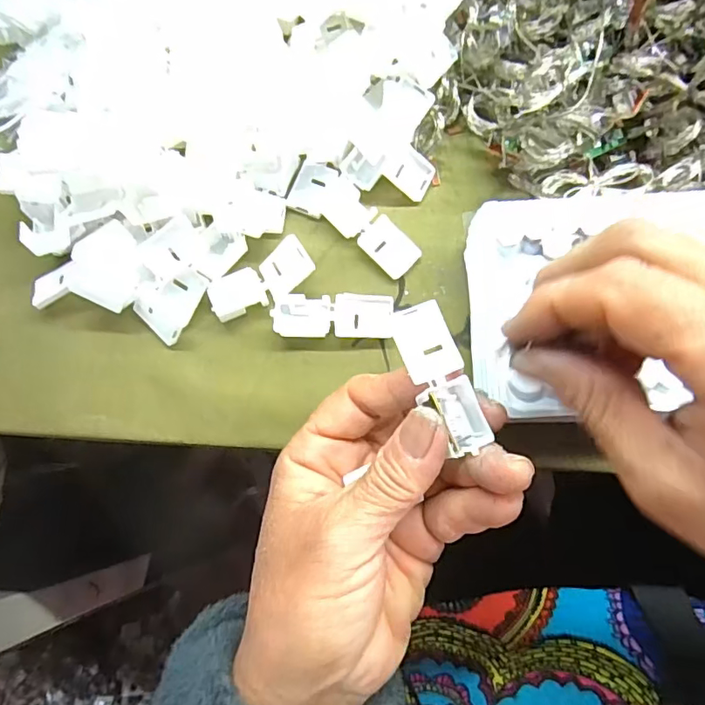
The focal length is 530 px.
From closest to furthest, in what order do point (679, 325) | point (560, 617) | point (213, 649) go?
point (679, 325), point (213, 649), point (560, 617)

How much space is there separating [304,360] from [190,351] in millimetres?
56

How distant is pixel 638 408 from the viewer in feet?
0.508

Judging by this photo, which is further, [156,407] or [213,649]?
[156,407]

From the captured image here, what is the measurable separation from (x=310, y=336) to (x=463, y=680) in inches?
8.66

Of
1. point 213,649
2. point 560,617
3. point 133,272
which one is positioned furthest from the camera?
point 560,617

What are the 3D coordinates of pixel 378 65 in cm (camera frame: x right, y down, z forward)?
(1.3, -14.4, 26.8)

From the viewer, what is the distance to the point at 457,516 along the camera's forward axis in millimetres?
195

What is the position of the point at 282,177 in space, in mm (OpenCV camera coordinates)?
(-35, -86, 263)

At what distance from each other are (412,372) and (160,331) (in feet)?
0.431

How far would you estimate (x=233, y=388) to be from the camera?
0.253m

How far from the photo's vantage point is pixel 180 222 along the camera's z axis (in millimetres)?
243

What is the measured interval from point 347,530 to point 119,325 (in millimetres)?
156

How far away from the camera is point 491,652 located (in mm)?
315

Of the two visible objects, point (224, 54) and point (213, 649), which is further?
point (224, 54)

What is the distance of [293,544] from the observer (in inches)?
7.24

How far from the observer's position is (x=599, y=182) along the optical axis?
0.247 metres

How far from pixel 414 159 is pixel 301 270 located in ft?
0.268

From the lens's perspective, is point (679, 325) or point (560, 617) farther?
point (560, 617)

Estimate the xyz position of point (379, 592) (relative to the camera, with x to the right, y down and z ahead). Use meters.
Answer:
(0.009, 0.083, 0.185)

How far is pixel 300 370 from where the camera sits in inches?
10.07

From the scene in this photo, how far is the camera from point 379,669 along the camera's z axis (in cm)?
19.5
